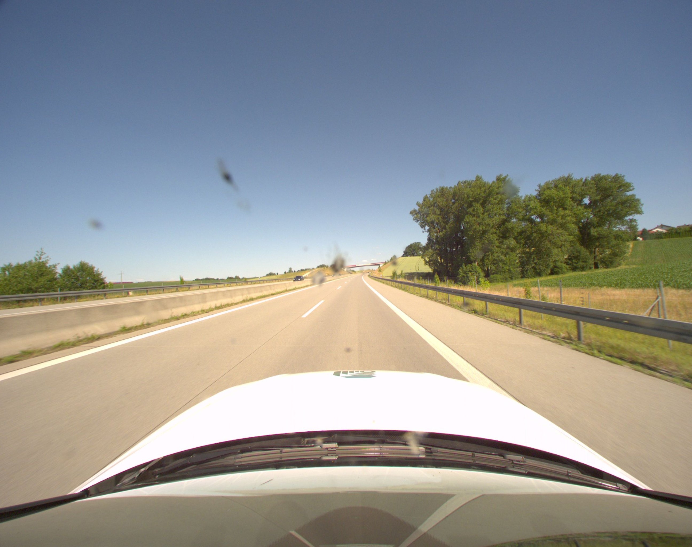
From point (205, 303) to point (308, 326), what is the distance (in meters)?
6.45

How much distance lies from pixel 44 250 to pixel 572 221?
4257 inches

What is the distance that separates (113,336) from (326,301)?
31.4 feet

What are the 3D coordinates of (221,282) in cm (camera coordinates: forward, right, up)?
(3727, -1855, -156)

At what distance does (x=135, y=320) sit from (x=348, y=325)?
6436 millimetres

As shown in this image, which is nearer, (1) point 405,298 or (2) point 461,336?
(2) point 461,336

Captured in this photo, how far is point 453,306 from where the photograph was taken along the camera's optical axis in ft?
38.2

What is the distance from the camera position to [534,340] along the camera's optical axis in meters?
5.76

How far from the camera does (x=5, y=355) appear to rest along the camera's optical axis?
4.79 m

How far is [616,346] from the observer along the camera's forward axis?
17.3 ft

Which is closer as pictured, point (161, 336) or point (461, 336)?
point (461, 336)

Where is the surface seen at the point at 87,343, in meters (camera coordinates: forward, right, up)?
(5.98, -6.08, -1.62)

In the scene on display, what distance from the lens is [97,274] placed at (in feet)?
128

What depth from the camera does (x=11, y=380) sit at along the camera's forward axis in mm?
3897

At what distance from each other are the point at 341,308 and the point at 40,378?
28.4 ft

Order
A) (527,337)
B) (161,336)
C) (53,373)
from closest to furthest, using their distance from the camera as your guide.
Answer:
1. (53,373)
2. (527,337)
3. (161,336)

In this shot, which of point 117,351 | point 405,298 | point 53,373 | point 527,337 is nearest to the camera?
point 53,373

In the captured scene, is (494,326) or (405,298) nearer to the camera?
(494,326)

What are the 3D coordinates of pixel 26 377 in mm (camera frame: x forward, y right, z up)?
(4046, -5069, -1632)

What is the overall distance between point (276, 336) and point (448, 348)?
13.2ft

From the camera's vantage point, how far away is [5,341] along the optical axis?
4940mm

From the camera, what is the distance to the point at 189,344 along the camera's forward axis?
5.81 m

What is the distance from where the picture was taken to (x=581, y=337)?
572 centimetres
